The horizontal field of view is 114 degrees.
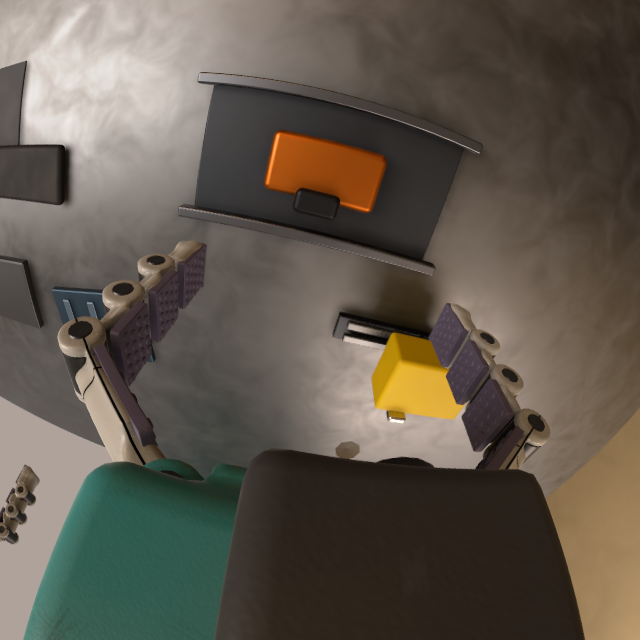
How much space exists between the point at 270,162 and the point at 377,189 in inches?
3.35

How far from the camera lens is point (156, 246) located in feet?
0.973

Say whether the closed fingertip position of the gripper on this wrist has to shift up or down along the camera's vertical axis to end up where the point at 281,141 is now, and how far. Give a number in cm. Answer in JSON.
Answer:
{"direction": "up", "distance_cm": 12.0}

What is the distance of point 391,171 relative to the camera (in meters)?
0.246

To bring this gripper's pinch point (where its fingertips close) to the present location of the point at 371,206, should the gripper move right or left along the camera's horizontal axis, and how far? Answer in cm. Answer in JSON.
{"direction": "right", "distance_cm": 3.8}

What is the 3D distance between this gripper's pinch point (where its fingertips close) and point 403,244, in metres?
0.161

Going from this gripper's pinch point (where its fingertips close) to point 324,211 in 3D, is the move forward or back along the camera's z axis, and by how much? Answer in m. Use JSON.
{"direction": "forward", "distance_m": 0.081}

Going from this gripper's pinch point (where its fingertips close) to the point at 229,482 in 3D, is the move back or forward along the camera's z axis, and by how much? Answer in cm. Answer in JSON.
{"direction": "back", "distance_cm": 10.5}

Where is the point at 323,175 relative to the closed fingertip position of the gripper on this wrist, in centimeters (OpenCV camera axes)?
(0.0, -9.6, 7.7)

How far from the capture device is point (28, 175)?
0.756 ft

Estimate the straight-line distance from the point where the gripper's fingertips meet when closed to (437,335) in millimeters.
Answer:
59

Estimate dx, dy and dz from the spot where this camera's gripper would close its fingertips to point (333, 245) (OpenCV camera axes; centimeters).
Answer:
(0.9, -5.1, 12.1)

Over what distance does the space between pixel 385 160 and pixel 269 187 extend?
0.092 metres

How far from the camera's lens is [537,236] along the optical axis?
0.896 feet

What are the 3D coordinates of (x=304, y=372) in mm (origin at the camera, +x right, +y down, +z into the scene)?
(-19, 63, 380)

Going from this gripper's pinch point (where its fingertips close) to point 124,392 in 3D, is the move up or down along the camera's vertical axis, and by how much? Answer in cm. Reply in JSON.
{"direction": "down", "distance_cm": 3.0}

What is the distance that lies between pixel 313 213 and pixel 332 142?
0.188ft

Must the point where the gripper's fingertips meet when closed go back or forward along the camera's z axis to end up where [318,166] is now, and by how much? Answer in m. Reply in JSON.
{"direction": "forward", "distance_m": 0.073}

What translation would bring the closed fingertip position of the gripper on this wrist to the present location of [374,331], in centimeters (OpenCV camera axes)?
(5.3, 2.5, 17.6)

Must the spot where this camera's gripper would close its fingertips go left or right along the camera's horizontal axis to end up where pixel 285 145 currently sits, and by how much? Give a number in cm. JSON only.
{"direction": "left", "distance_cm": 2.8}
